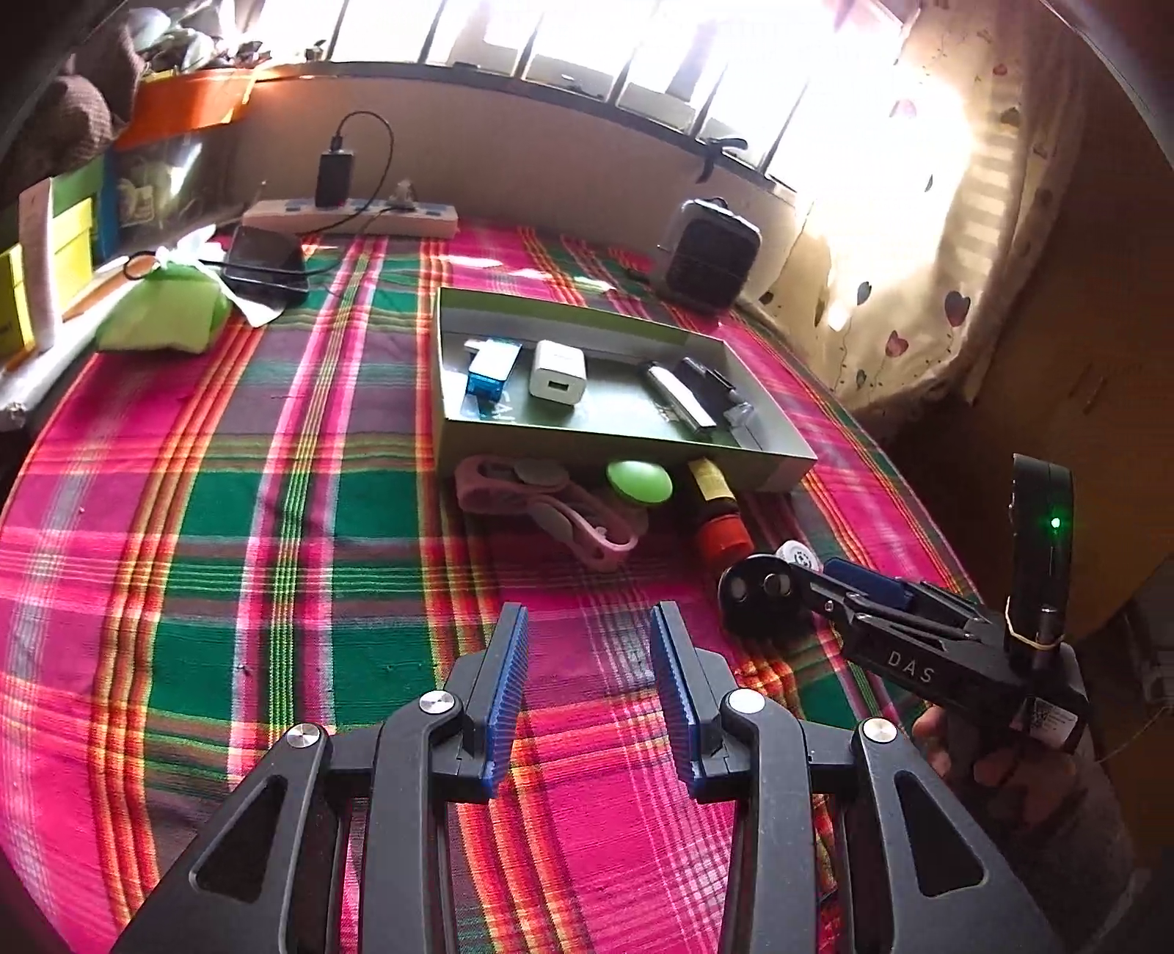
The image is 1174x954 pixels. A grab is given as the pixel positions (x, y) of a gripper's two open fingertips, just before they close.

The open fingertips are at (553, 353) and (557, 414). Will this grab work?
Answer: Yes

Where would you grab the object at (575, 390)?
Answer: [[514, 371], [590, 390]]

